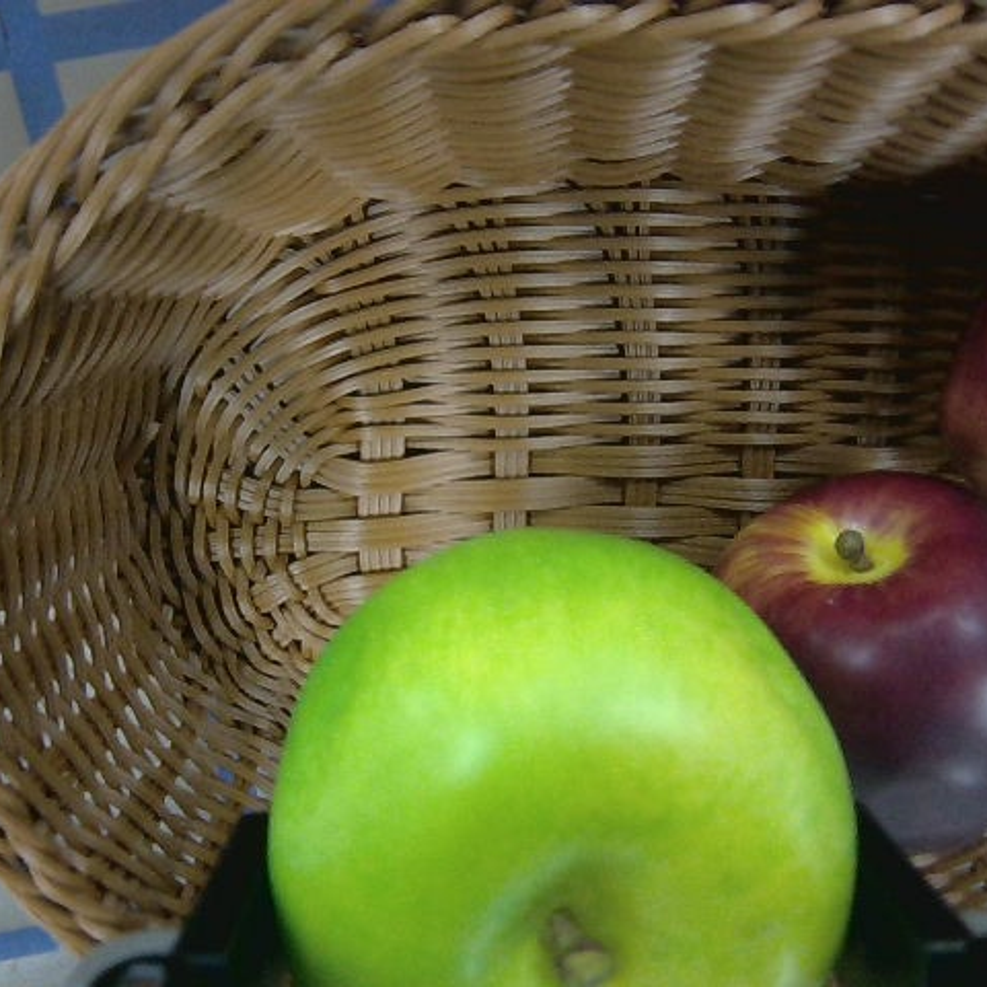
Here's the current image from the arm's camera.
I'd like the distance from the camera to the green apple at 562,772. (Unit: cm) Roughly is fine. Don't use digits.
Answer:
thirteen centimetres
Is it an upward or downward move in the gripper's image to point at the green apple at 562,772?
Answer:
up
